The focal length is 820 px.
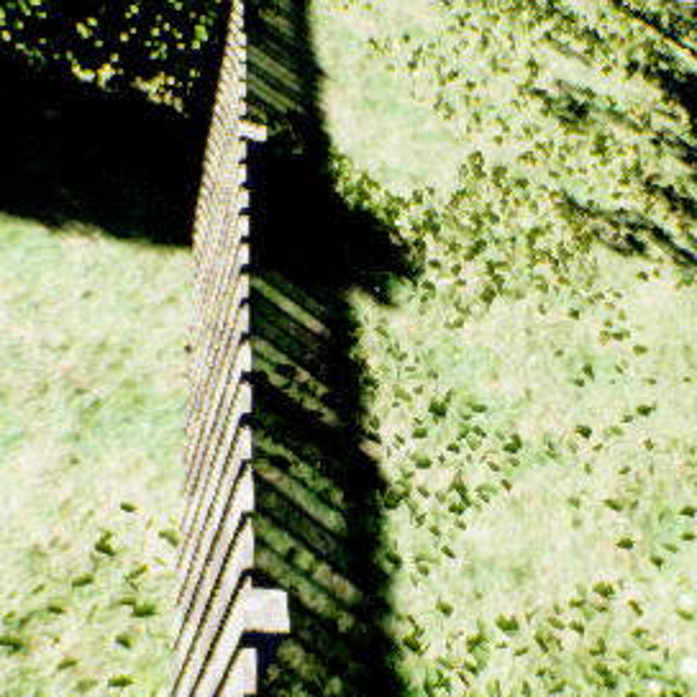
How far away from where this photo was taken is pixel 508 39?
10935 mm

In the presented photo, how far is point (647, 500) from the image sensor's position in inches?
203

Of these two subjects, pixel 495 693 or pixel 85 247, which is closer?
pixel 495 693

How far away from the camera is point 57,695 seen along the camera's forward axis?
126 inches

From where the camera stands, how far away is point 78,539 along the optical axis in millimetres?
3731

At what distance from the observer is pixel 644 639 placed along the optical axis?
13.9 ft

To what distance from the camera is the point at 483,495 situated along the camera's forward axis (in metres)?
4.68

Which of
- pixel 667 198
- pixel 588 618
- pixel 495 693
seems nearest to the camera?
pixel 495 693

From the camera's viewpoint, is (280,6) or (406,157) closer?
(406,157)

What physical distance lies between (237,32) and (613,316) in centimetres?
371

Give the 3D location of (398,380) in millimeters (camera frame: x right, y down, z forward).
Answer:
(339, 221, 5243)

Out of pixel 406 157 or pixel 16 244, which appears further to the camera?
pixel 406 157

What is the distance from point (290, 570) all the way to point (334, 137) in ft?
14.7

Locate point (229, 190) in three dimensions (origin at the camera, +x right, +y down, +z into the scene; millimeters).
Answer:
(-534, -717, 4006)

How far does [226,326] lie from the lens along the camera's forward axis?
334 centimetres

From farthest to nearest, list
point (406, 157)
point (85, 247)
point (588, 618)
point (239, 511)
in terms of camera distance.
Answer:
point (406, 157), point (85, 247), point (588, 618), point (239, 511)

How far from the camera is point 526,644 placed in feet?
13.2

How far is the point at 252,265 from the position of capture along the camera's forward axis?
18.5ft

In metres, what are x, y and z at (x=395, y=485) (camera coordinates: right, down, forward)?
(0.28, 0.78, 4.56)

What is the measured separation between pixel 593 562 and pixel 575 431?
3.58 ft

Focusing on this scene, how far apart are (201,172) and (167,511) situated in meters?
2.59

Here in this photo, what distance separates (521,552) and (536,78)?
7485 millimetres

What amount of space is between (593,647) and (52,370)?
10.5ft
